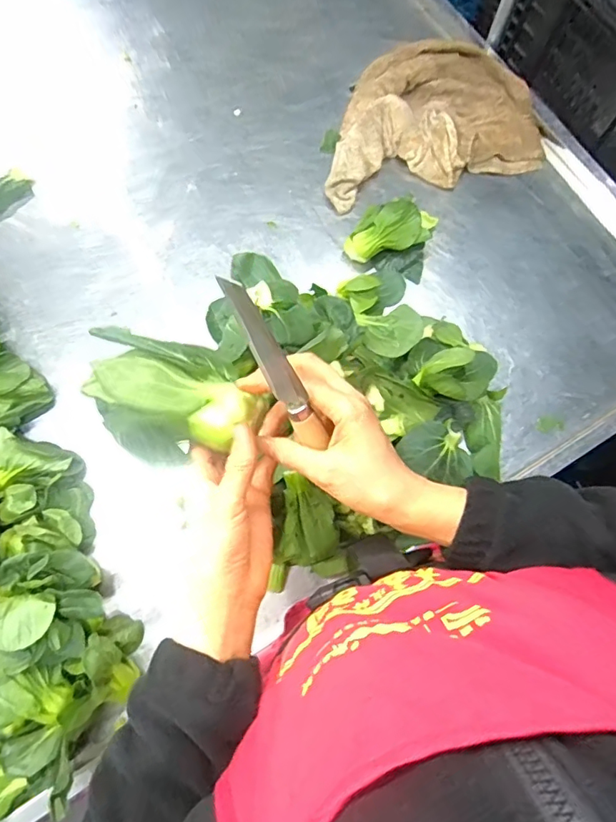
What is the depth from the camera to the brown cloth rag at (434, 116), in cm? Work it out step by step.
Edges: (325, 184), (541, 135)
Physical size parallel to the image plane: about 31.0 cm
Size in the image = sqrt((541 - 325)^2 + (184 - 135)^2) = 221 px
Focal length: about 530 px
Depth = focal length * physical size / size in the image = 530 * 31.0 / 221 = 74.3 cm
